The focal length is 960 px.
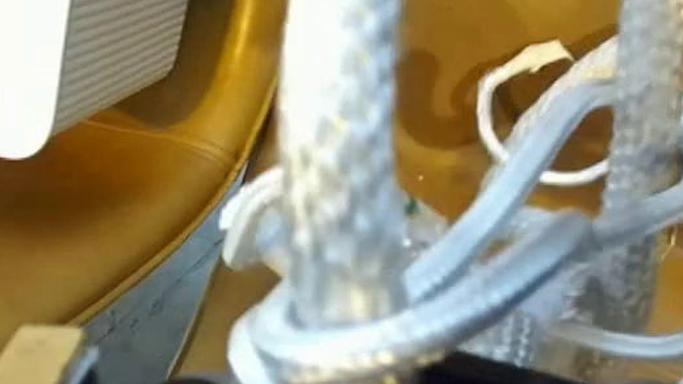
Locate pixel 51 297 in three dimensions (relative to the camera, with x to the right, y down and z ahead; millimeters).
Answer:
(-139, 50, 446)

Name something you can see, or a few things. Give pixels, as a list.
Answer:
- rope strands [516,187]

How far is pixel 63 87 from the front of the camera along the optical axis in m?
0.432

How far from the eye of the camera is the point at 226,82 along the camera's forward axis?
0.572m

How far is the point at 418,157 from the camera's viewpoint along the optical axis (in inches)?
22.22

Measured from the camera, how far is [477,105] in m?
0.549

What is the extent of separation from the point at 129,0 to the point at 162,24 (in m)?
0.057

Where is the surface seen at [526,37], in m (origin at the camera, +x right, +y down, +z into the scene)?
(0.096, -0.081, 0.536)

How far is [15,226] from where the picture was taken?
0.489 metres

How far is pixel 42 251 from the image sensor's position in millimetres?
476

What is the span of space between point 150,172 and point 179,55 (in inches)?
2.98

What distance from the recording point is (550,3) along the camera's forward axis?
1.735ft

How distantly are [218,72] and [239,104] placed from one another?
0.023 meters

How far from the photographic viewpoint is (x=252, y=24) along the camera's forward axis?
0.560 m
